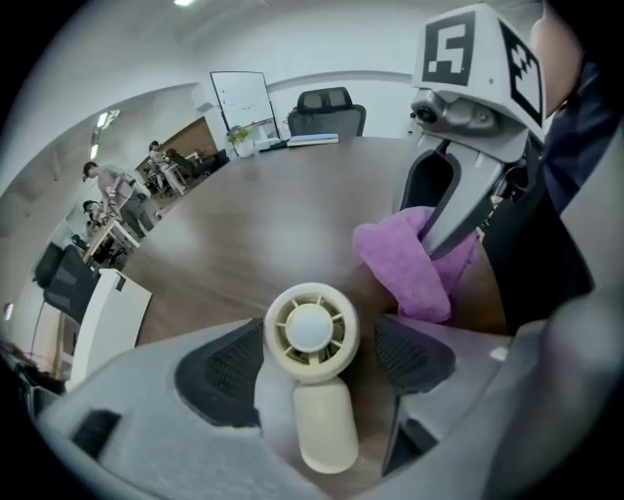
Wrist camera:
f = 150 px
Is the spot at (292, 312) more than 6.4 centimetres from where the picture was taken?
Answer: yes
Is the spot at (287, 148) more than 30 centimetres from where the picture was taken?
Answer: yes
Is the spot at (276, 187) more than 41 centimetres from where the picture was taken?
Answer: no
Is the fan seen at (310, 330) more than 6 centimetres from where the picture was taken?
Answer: yes
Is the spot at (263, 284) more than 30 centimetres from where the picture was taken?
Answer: no
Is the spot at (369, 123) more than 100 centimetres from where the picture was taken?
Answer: yes
